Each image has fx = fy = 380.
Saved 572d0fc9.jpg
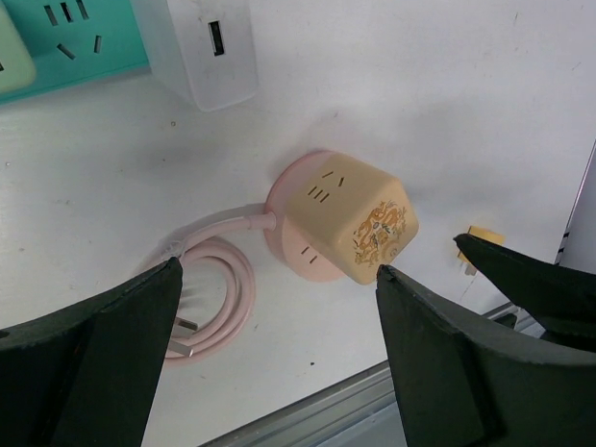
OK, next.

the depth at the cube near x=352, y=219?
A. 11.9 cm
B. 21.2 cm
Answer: B.
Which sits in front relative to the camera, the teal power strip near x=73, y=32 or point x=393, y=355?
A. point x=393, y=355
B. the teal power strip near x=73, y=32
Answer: A.
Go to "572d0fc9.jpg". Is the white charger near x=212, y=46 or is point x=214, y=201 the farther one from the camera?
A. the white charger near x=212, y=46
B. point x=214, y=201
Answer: B.
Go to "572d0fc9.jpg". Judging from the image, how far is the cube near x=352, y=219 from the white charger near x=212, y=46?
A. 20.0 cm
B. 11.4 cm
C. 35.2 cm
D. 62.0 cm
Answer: B.
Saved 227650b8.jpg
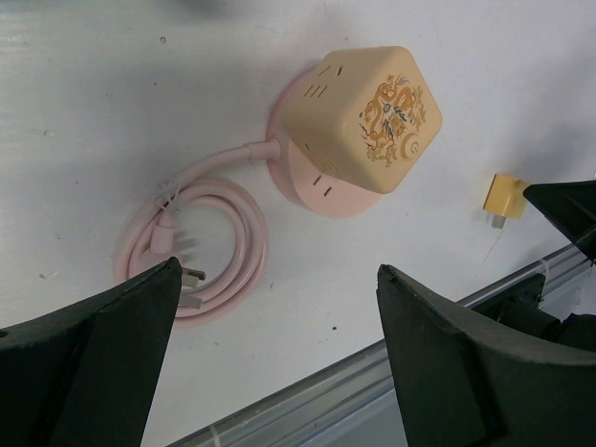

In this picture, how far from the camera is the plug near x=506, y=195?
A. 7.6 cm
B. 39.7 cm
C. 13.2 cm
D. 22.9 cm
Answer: B.
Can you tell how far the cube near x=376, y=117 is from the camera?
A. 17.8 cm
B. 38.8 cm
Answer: A.
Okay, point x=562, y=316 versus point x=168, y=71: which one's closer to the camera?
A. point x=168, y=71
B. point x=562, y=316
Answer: A.
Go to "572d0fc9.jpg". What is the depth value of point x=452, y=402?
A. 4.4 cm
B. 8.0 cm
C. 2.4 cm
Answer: B.
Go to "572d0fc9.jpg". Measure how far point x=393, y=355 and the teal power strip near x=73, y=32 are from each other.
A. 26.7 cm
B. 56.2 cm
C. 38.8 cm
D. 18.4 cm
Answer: D.
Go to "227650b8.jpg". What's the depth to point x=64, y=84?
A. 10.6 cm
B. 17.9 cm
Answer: B.
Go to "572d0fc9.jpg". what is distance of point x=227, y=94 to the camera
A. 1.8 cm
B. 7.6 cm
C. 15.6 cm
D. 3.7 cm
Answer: C.
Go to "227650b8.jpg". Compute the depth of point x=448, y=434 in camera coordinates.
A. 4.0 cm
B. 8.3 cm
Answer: B.
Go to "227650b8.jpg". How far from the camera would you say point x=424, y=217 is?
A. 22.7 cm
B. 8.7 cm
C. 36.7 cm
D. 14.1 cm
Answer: C.
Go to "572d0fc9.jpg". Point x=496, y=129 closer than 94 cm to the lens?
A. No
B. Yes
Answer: B.
